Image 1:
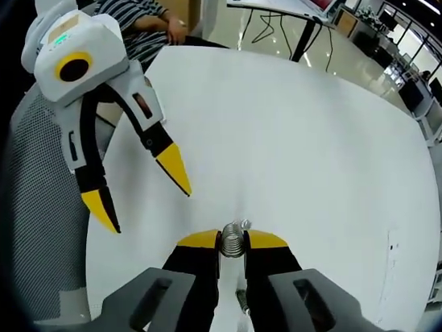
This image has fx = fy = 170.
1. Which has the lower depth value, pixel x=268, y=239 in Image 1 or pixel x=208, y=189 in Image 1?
pixel x=268, y=239 in Image 1
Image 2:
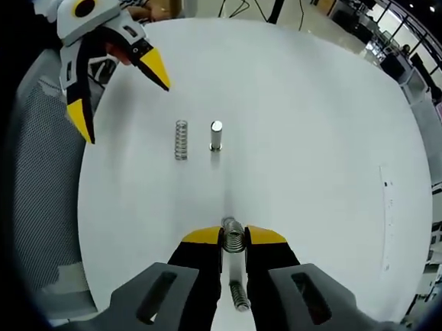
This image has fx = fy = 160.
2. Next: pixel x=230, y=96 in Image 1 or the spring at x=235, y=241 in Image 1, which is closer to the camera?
the spring at x=235, y=241 in Image 1
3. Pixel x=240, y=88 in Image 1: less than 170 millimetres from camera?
no
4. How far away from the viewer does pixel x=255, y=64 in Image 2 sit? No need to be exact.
262 millimetres
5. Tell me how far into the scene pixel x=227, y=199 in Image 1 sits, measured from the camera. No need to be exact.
230 millimetres
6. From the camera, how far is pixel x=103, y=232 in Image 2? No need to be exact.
169 millimetres
